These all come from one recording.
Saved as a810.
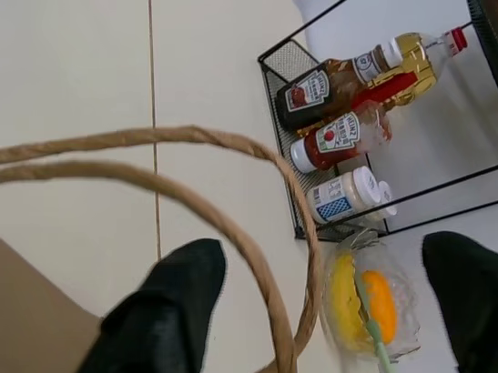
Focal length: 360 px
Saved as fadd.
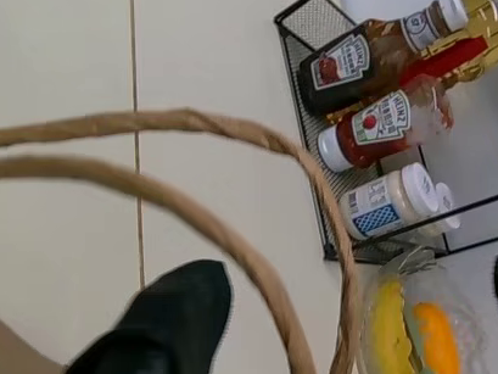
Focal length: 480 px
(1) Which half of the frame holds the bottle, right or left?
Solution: Right
